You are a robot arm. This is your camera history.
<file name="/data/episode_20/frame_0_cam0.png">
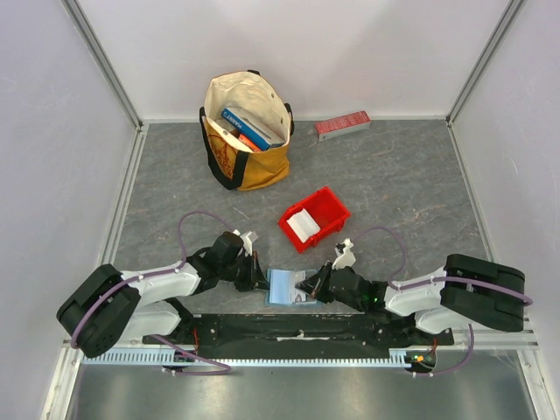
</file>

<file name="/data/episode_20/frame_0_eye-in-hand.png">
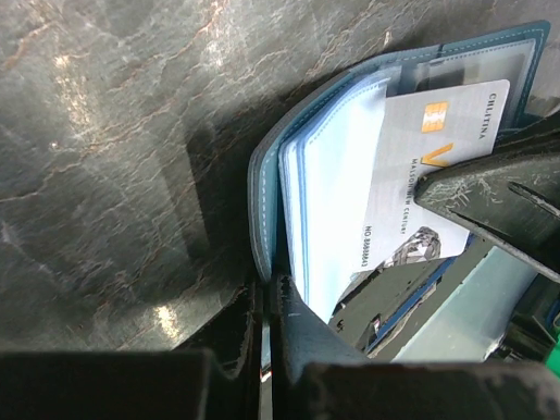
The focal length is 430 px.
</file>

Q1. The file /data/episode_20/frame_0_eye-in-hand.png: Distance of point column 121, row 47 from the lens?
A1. ~8.6 centimeters

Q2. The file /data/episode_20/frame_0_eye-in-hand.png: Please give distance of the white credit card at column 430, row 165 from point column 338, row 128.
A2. ~5.9 centimeters

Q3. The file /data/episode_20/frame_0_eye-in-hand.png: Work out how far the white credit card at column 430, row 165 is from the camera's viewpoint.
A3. ~16.6 centimeters

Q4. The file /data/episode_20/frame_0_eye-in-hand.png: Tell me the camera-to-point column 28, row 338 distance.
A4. ~9.8 centimeters

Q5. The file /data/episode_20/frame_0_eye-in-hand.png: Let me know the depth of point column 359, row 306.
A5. ~23.5 centimeters

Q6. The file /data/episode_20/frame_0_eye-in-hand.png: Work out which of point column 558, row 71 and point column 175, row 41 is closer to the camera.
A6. point column 175, row 41

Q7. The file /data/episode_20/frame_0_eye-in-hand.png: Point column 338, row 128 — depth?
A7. ~12.4 centimeters

